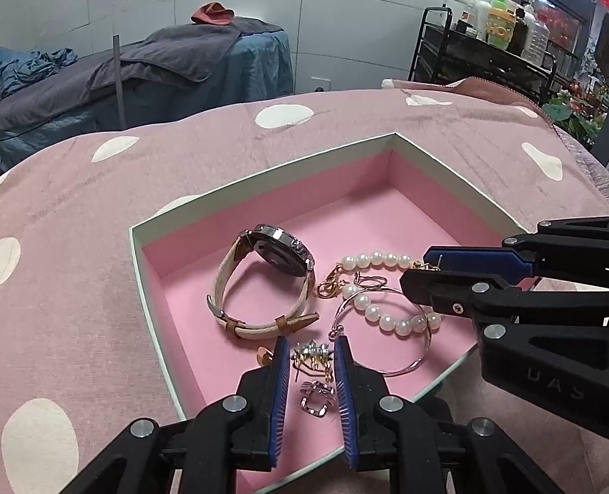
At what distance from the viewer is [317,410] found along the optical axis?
13.2cm

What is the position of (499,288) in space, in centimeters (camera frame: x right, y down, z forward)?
(7.4, 1.5, 9.8)

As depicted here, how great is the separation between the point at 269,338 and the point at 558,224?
0.528ft

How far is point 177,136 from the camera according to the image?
30.3cm

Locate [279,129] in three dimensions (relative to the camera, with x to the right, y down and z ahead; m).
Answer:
(-0.027, -0.125, 0.309)

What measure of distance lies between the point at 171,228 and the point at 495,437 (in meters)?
0.179

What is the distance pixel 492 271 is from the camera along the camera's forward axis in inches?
4.84

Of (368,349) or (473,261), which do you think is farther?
(368,349)

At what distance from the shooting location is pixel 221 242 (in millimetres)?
196

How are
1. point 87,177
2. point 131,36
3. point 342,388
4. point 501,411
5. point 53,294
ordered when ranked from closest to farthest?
point 342,388, point 501,411, point 53,294, point 87,177, point 131,36

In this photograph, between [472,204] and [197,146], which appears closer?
[472,204]

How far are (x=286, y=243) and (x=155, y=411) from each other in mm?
111

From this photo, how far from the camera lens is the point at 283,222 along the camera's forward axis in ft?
0.709

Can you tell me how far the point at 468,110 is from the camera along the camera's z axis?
35.3cm

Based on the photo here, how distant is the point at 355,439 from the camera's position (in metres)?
0.066

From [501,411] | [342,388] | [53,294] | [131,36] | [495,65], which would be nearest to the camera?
[342,388]

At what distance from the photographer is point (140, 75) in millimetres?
568

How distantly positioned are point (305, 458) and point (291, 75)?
1.128 meters

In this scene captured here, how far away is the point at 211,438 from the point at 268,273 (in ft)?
0.430

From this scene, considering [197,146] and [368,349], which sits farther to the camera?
[197,146]

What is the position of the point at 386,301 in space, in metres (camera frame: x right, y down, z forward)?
(0.048, 0.032, 0.172)

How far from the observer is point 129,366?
13.8cm

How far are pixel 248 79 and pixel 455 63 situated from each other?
0.555m
